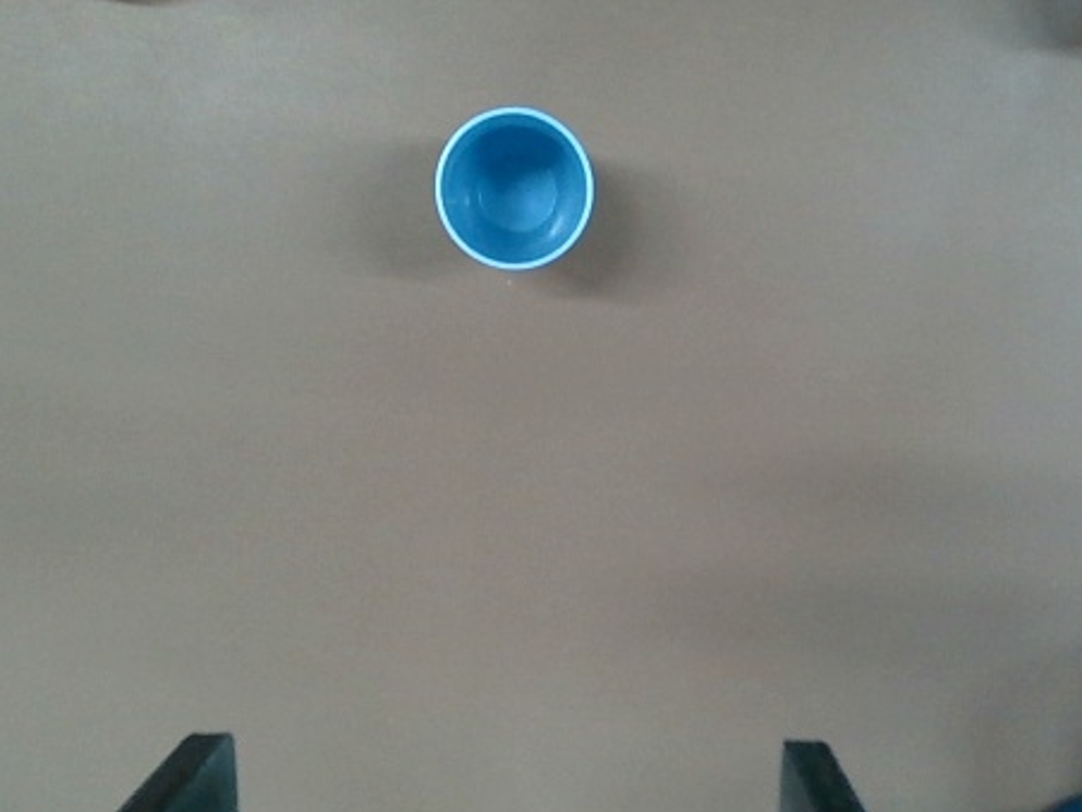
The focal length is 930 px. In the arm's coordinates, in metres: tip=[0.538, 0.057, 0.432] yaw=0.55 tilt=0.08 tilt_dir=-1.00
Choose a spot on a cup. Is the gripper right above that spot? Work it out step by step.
Cup: pixel (515, 171)
Going straight down, the gripper lands at: (553, 385)
Offset right in the picture: about -0.021 m
Offset up in the picture: about 0.132 m
Picture right, in the arm's axes = (cos(yaw), sin(yaw)) = (cos(0.55), sin(0.55)) = (0.853, 0.523)
Picture up, in the arm's axes = (-sin(yaw), cos(yaw)) = (-0.523, 0.853)
Move = offset right * picture right + offset up * picture up = -0.021 * (0.853, 0.523) + 0.132 * (-0.523, 0.853) = (-0.087, 0.102) m
Goal = tip + move = (0.538, 0.057) + (-0.087, 0.102) = (0.451, 0.159) m
Distance to move = sqrt((-0.087)^2 + 0.102^2) = 0.134 m
Lined up (within 0.02 m)? 0.134 >= 0.02, so no
